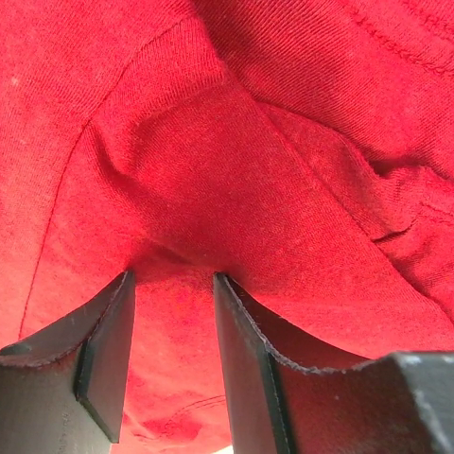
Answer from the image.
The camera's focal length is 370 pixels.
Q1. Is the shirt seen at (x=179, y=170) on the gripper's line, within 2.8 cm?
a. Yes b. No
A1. b.

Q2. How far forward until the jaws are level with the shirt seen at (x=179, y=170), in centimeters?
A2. 0.7 cm

